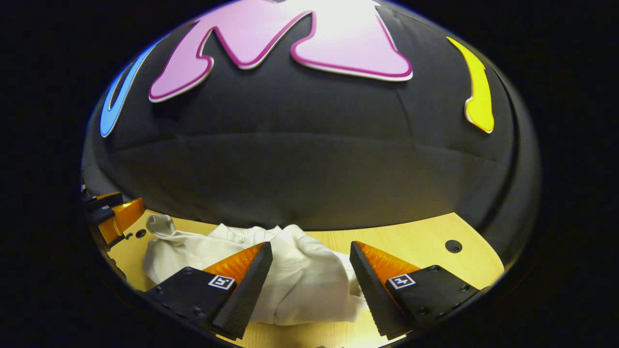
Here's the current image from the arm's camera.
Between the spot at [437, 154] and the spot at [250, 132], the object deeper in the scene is the spot at [437, 154].
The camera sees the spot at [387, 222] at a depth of 329 mm.
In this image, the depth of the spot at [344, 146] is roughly 195 mm.
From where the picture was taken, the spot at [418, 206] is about 292 mm away.
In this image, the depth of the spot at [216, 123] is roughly 160 mm.
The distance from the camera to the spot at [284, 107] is 157 mm.
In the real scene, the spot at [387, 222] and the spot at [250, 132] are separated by 356 mm, point to point.
